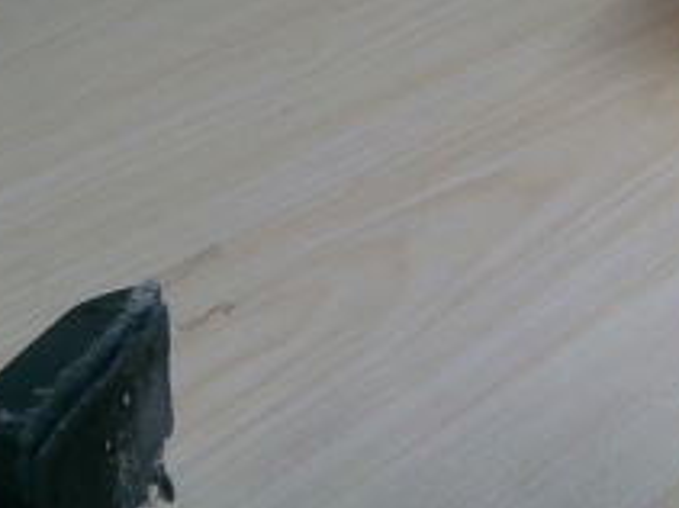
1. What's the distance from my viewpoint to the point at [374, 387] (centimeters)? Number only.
20.0
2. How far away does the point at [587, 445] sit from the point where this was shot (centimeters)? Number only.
17.7
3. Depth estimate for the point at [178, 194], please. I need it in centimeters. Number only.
27.4
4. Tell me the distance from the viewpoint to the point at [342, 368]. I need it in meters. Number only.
0.207
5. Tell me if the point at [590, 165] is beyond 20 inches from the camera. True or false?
false
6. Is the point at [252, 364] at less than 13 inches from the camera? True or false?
true
